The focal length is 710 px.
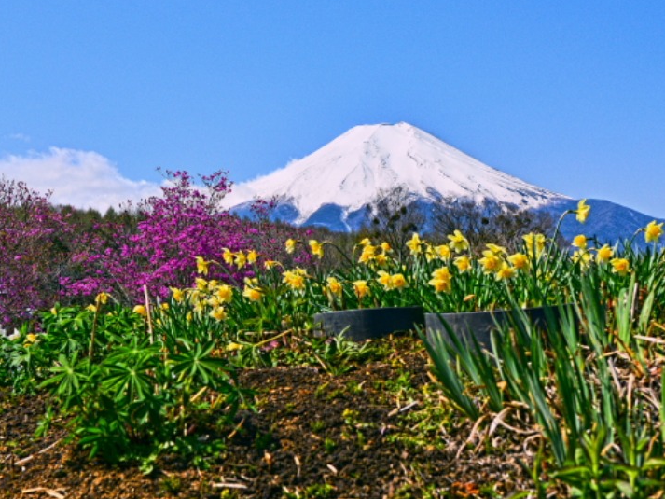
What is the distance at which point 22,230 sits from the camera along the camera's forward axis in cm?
1142

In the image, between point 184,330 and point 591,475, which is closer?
point 591,475

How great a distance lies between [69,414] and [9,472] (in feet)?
1.53

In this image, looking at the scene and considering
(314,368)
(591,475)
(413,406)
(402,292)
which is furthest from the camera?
(402,292)

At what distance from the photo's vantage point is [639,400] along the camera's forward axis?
2.44 metres

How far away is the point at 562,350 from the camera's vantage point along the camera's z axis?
7.98 feet

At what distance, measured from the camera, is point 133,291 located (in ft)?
37.5

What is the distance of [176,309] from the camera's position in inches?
179

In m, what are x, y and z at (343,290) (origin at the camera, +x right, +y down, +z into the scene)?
(0.07, 0.26, 4.49)

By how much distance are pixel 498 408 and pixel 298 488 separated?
2.51ft

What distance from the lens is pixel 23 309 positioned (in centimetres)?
1031

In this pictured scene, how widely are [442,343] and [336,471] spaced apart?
0.60 m

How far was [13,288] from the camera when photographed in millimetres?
10062

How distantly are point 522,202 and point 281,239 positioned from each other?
10.5 metres

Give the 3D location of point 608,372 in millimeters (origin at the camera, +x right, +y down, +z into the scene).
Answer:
(1008, 450, 2652)

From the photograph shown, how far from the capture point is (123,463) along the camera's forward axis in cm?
260

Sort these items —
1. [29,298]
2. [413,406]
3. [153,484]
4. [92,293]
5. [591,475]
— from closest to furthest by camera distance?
[591,475] → [153,484] → [413,406] → [29,298] → [92,293]

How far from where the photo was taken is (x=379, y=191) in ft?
75.8

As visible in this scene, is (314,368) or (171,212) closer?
(314,368)

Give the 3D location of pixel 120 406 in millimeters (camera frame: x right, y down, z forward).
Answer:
(-771, 571, 2557)

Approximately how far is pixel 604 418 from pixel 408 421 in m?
0.75

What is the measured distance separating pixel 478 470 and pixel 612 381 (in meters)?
0.63

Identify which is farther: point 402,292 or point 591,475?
point 402,292
